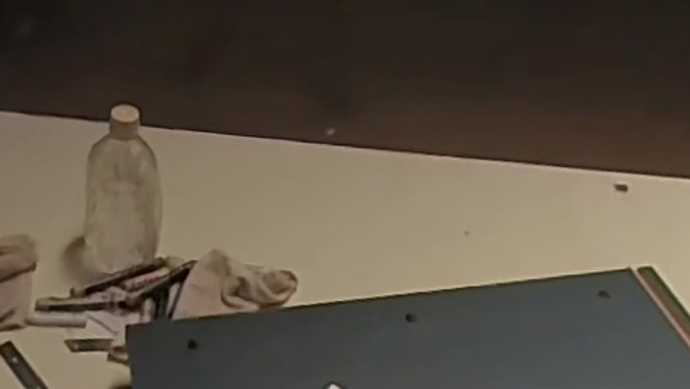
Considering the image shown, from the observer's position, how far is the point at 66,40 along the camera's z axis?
269.6 cm

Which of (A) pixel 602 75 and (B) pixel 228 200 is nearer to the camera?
(B) pixel 228 200

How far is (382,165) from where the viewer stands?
125.8cm

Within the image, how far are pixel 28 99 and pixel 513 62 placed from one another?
4.893ft

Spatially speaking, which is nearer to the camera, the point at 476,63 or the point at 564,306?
the point at 564,306

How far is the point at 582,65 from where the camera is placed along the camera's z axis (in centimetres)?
283.7

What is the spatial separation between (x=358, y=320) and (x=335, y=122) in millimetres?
1890

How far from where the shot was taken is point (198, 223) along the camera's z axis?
1.248 m

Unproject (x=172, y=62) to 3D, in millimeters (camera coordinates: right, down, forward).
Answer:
(-544, -417, 2721)

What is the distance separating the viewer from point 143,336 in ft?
2.702

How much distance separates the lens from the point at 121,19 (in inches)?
110.23

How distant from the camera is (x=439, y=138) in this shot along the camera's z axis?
111.95 inches

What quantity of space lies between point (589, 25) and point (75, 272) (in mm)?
2225

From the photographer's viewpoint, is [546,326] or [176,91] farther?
[176,91]

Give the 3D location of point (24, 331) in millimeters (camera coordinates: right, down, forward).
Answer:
(-331, 142, 885)

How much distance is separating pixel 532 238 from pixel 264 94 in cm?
164.6

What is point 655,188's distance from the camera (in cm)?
125.9

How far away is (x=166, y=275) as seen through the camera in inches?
37.52

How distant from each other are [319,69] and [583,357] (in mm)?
1973

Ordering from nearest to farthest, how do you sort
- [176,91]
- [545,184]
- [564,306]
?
[564,306] < [545,184] < [176,91]

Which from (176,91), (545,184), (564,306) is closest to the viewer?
(564,306)

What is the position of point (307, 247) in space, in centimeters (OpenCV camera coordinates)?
(-5.4, 7.6, 126.0)

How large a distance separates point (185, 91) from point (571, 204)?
169.1 cm
